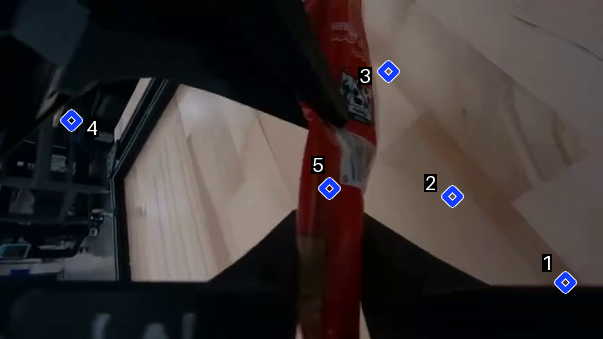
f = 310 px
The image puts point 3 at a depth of 237 mm.
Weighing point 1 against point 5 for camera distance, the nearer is point 5.
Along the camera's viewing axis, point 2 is 190 mm out.
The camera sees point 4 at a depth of 2709 mm.
